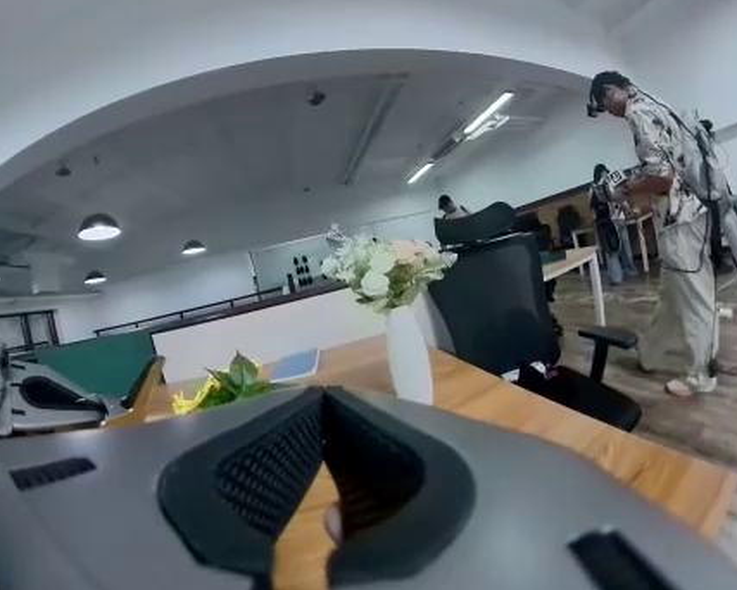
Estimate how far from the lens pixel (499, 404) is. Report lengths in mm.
about 445 mm

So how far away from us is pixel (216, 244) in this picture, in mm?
about 5127 mm

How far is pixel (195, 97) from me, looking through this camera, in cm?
about 95.5 cm

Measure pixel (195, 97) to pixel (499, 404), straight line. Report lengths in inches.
about 68.9 in

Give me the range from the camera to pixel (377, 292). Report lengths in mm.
about 392 mm

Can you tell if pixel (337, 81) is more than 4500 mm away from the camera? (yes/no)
no

